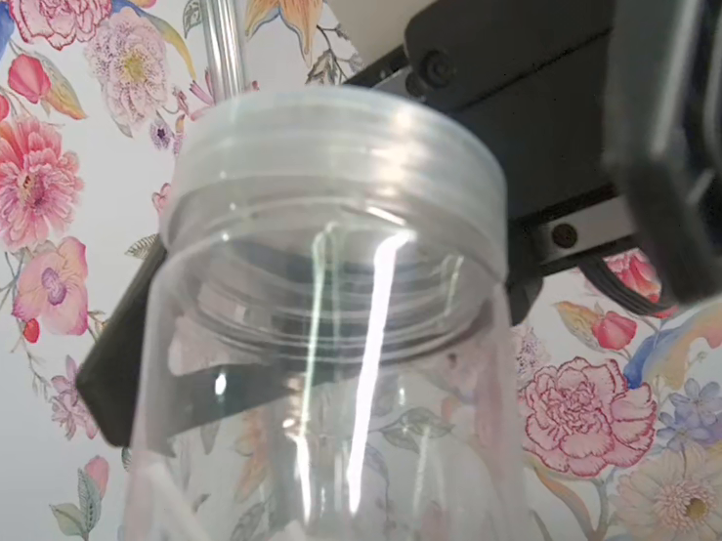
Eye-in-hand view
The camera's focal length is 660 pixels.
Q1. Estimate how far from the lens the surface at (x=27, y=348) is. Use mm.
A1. About 633 mm.

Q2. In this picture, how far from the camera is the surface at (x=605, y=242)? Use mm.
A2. About 145 mm.

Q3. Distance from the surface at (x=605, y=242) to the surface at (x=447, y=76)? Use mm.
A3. About 48 mm.

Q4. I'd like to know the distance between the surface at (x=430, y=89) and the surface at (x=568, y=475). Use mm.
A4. About 725 mm.

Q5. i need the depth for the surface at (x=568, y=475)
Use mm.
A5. About 778 mm.

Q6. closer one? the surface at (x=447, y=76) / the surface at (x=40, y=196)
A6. The surface at (x=447, y=76).

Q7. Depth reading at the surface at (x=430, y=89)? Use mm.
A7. About 140 mm.

